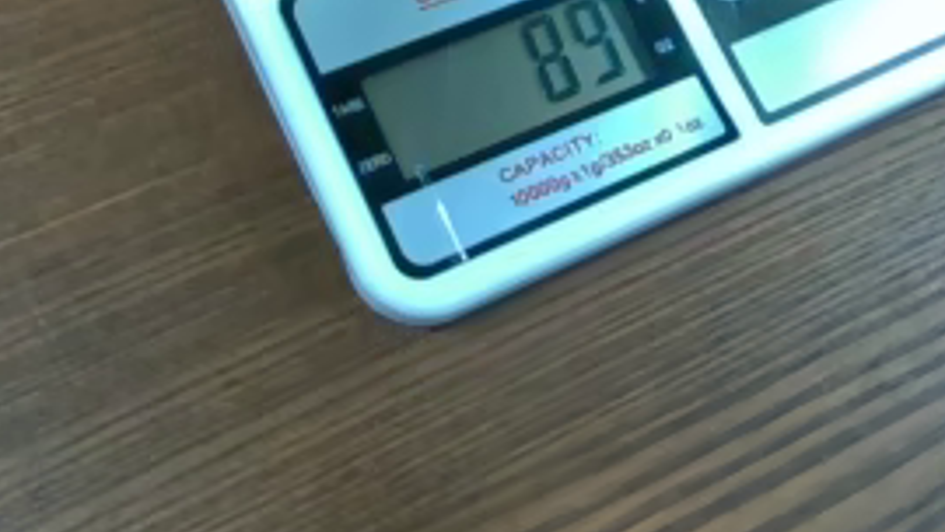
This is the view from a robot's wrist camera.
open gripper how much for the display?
0.8 in.
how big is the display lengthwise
2.0 in.
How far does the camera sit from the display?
8.0 in.
